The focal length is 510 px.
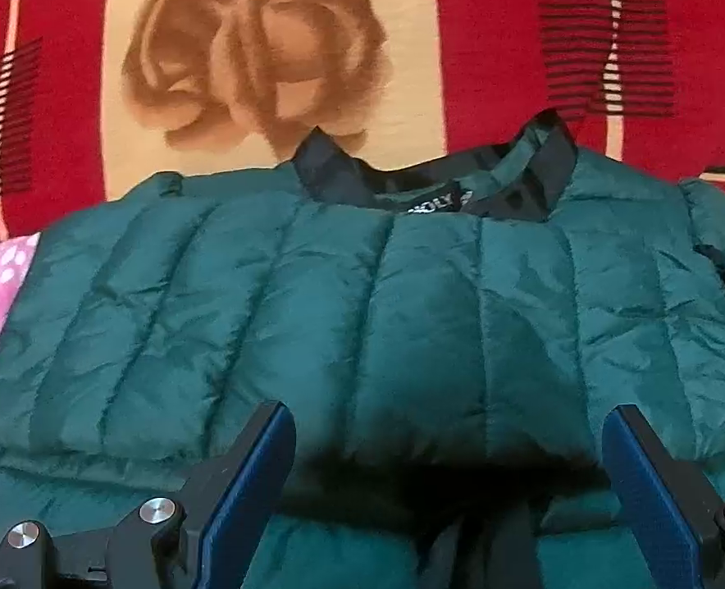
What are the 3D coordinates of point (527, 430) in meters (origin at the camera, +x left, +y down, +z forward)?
(-0.058, 0.049, 0.170)

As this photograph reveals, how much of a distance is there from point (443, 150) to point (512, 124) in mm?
51

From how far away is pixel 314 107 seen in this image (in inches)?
12.95

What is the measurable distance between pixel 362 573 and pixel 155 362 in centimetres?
11.4

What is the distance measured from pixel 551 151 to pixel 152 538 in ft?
0.976

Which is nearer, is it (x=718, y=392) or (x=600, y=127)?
(x=718, y=392)

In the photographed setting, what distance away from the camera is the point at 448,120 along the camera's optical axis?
1.057ft

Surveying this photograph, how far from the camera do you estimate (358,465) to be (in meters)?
0.170

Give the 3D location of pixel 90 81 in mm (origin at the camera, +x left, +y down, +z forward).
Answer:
(227, -166, 342)

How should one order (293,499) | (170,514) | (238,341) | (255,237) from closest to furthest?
(170,514)
(293,499)
(238,341)
(255,237)

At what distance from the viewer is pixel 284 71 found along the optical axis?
324 mm

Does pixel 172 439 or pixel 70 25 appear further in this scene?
pixel 70 25

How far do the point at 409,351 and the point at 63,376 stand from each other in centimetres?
15.3

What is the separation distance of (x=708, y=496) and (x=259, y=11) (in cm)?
36.5

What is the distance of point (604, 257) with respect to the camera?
237 mm

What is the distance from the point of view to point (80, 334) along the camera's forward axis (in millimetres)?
211

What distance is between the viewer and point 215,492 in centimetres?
8.4

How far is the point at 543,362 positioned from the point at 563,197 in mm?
137

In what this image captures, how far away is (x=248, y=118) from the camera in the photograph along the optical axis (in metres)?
0.334

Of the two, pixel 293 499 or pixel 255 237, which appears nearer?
pixel 293 499

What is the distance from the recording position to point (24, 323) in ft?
0.722

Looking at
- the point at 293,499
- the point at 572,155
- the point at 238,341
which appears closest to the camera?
the point at 293,499

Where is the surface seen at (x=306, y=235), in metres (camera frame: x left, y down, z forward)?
(0.028, -0.029, 0.247)
